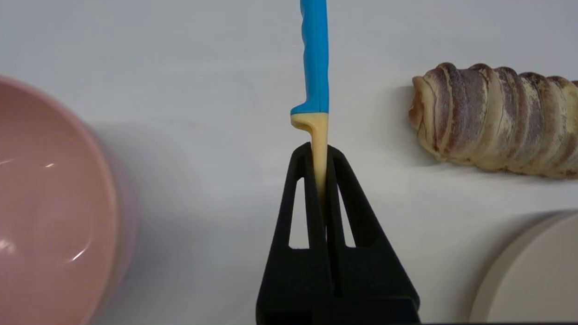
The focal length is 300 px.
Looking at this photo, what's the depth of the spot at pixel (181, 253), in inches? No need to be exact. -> ~8 in
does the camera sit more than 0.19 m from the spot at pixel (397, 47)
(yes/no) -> yes
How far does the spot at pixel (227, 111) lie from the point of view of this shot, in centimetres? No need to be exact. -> ~22 cm
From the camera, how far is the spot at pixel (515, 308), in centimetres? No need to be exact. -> ~20 cm
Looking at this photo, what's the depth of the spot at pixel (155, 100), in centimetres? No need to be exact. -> ~22 cm
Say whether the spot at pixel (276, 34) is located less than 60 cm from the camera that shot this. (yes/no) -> yes
